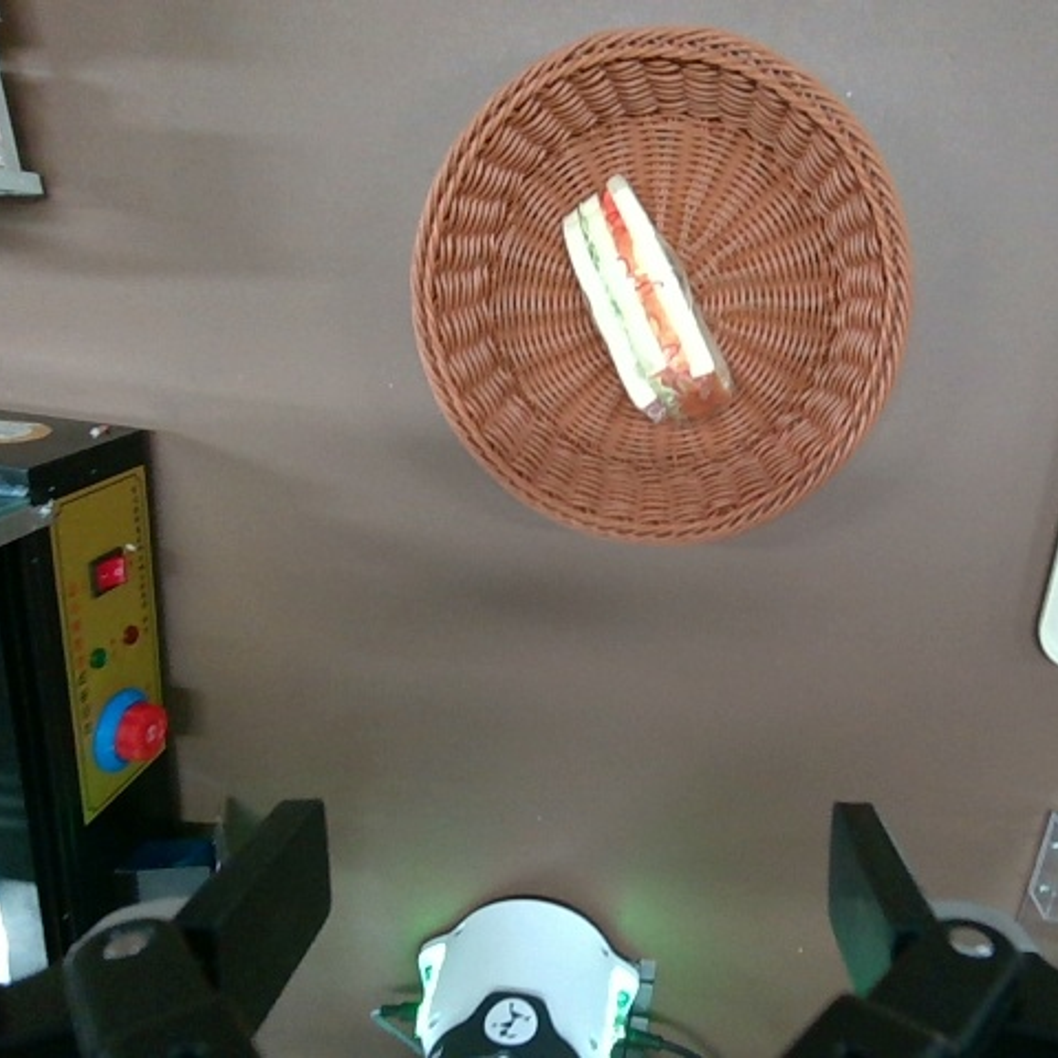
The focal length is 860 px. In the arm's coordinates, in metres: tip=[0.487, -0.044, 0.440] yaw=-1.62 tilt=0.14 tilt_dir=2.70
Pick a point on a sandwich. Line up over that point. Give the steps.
Sandwich: at (646, 300)
Going straight down, the gripper lands at: (662, 430)
Offset right in the picture ≈ -0.005 m
Offset up in the picture ≈ 0.086 m
Picture right, in the arm's axes = (cos(yaw), sin(yaw)) = (cos(-1.62), sin(-1.62)) = (-0.049, -0.999)
Picture up, in the arm's axes = (-sin(yaw), cos(yaw)) = (0.999, -0.049)
Move = offset right * picture right + offset up * picture up = -0.005 * (-0.049, -0.999) + 0.086 * (0.999, -0.049) = (0.086, 0.001) m
New position = tip + move = (0.487, -0.044) + (0.086, 0.001) = (0.573, -0.043) m
Distance to move = sqrt(0.086^2 + 0.001^2) = 0.086 m
Lined up already (within 0.02 m)? 0.086 >= 0.02, so no
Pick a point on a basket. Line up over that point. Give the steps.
Basket: at (490, 378)
Going straight down, the gripper lands at: (662, 430)
Offset right in the picture ≈ -0.111 m
Offset up in the picture ≈ 0.037 m
Picture right, in the arm's axes = (cos(yaw), sin(yaw)) = (cos(-1.62), sin(-1.62)) = (-0.049, -0.999)
Picture up, in the arm's axes = (-sin(yaw), cos(yaw)) = (0.999, -0.049)
Move = offset right * picture right + offset up * picture up = -0.111 * (-0.049, -0.999) + 0.037 * (0.999, -0.049) = (0.042, 0.109) m
New position = tip + move = (0.487, -0.044) + (0.042, 0.109) = (0.529, 0.065) m
Distance to move = sqrt(0.042^2 + 0.109^2) = 0.117 m
Lined up already (within 0.02 m)? 0.117 >= 0.02, so no
